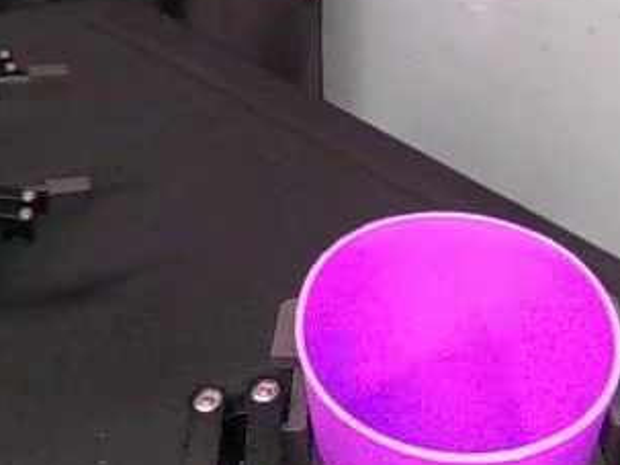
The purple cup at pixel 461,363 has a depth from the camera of 19.2 centimeters.
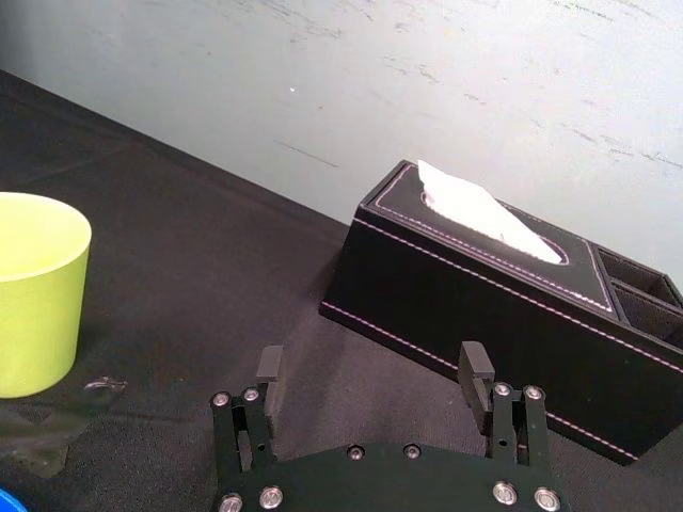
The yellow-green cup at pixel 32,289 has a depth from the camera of 16.2 centimeters.
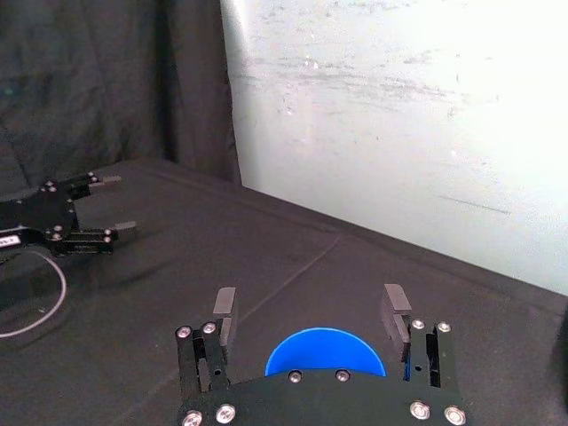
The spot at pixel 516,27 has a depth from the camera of 49.8 centimeters.
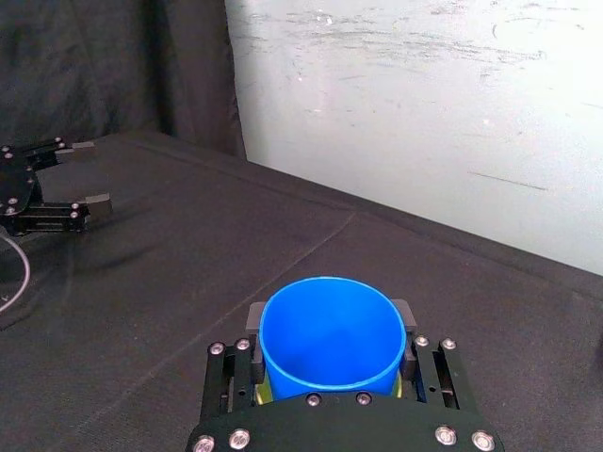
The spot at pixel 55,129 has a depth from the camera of 68.7 centimeters.
